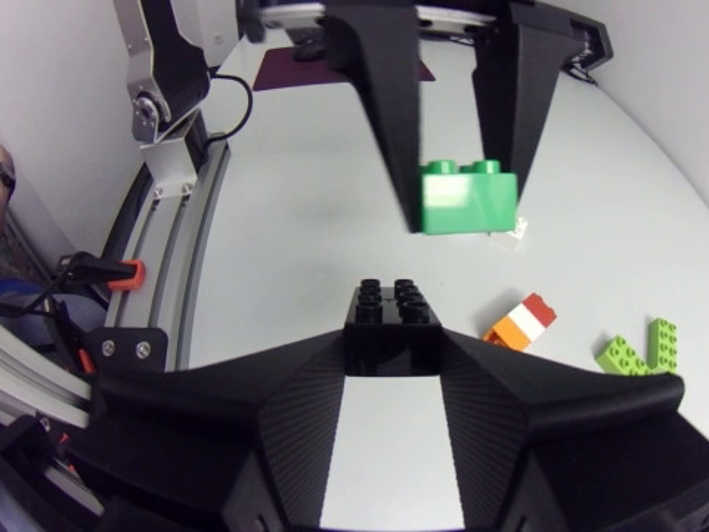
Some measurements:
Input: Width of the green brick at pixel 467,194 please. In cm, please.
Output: Just about 2.1 centimetres.
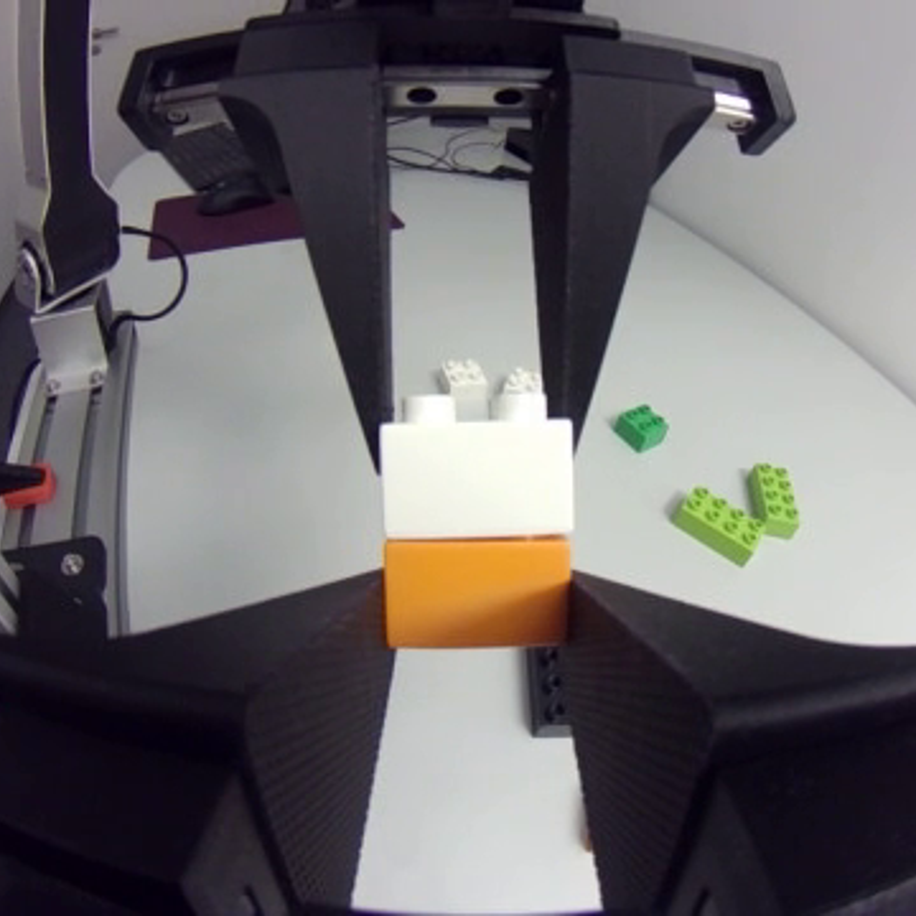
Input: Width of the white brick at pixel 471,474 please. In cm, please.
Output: Just about 1.8 centimetres.
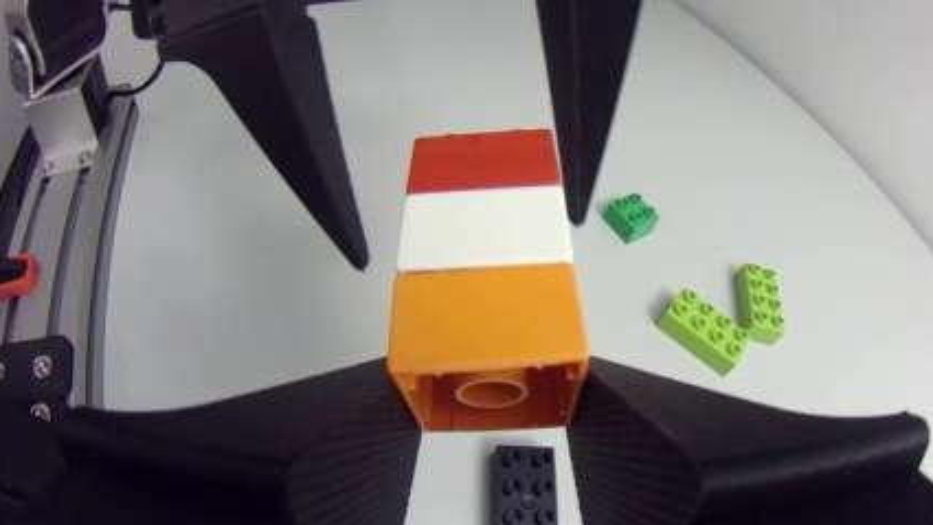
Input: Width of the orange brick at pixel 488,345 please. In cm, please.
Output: Just about 3.0 centimetres.
